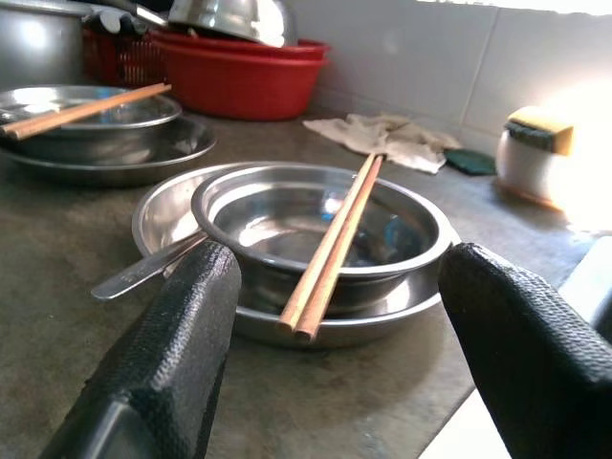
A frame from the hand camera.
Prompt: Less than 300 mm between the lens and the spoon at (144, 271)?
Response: yep

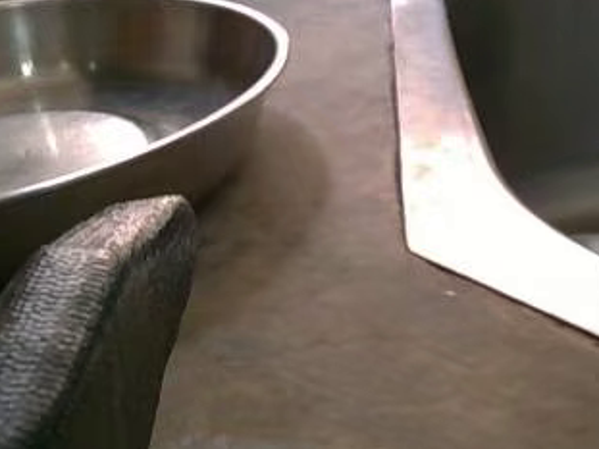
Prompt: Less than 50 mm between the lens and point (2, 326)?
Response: nope

